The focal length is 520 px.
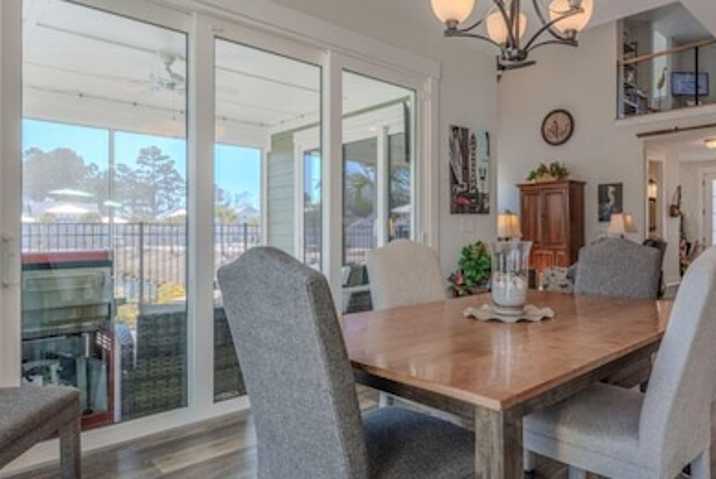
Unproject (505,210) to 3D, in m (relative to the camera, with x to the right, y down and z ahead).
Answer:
(2.45, -0.46, 8.25)

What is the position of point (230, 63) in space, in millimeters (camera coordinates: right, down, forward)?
(-727, -1049, 3323)

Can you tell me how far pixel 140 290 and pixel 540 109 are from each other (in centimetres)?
679

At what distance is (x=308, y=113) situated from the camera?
3640 mm

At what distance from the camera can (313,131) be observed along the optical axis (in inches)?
143

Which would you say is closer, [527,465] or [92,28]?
[527,465]

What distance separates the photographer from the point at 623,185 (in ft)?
22.6

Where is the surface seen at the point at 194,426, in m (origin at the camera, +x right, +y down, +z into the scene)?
(-0.87, 1.03, 3.01)

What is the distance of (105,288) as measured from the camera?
9.62ft

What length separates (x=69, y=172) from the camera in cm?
279

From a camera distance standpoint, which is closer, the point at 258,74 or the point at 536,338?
the point at 536,338

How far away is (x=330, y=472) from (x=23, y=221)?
2145mm

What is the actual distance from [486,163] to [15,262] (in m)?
3.45

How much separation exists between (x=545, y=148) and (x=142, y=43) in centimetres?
634

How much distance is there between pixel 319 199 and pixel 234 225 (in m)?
0.61

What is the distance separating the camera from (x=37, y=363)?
2.74m

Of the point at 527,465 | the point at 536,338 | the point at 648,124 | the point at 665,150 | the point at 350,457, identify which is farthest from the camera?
the point at 665,150

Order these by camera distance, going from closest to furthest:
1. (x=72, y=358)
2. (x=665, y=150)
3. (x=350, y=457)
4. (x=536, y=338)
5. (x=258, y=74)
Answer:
(x=350, y=457) → (x=536, y=338) → (x=72, y=358) → (x=258, y=74) → (x=665, y=150)

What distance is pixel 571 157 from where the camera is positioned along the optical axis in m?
7.52

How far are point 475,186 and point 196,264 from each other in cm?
251

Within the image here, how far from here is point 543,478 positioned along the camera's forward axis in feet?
7.05

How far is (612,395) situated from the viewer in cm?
168
